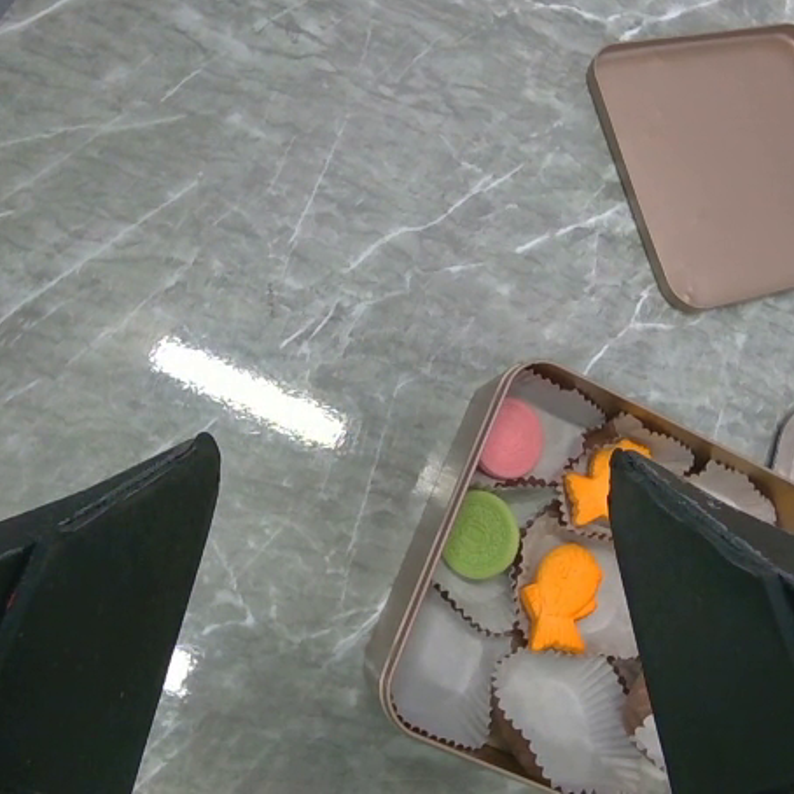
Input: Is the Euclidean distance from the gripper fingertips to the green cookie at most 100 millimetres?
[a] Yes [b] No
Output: [b]
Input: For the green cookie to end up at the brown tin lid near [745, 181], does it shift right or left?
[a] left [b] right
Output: [b]
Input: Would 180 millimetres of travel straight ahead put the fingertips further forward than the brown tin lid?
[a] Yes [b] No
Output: [b]
